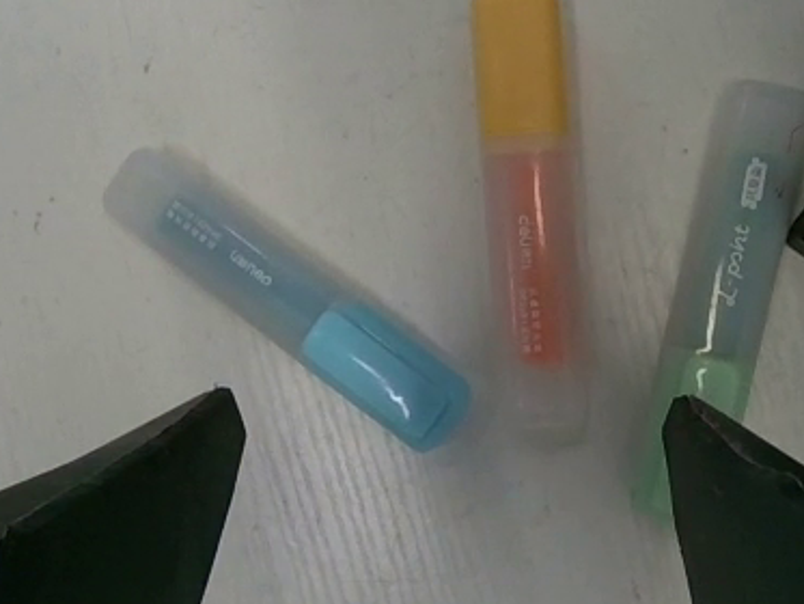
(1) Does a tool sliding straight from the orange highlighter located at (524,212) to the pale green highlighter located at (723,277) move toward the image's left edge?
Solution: no
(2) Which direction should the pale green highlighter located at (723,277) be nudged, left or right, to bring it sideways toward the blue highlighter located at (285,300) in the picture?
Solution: left
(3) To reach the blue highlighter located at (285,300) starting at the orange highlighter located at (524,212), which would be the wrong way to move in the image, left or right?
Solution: right
